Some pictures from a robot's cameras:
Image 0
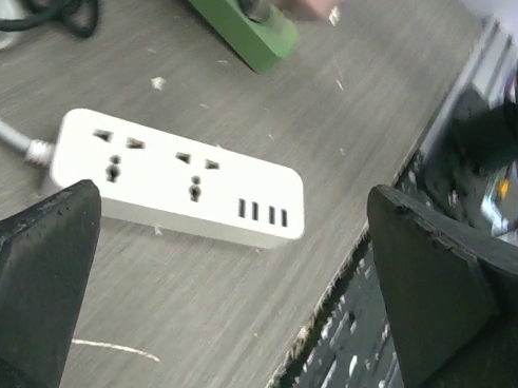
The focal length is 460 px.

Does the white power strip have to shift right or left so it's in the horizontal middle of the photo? right
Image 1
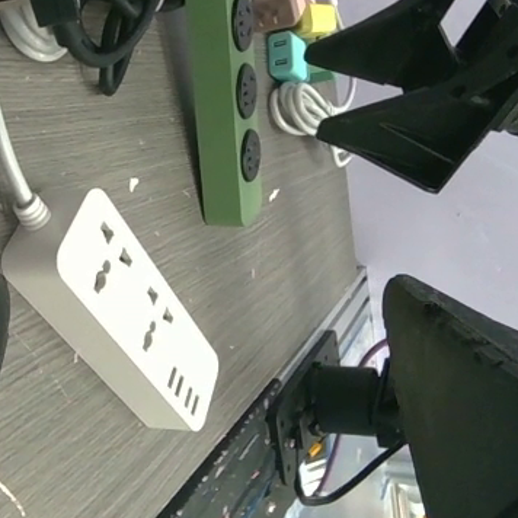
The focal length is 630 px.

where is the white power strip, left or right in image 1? left
